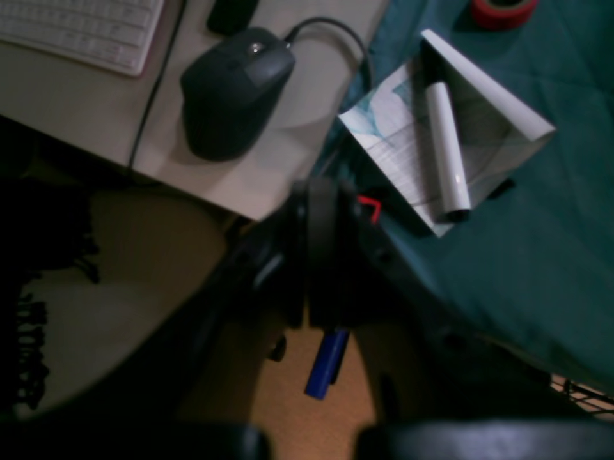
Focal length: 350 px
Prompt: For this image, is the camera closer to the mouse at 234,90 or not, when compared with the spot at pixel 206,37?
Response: Yes

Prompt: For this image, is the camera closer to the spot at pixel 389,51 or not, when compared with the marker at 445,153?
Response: No

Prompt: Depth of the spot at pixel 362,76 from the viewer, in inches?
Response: The camera is 11.1 inches from the spot at pixel 362,76.

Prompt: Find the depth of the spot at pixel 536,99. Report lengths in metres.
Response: Roughly 0.241 metres.

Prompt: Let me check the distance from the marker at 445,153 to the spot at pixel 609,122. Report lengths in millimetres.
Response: That's roughly 111 millimetres.

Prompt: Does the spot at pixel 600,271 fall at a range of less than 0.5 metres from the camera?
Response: Yes

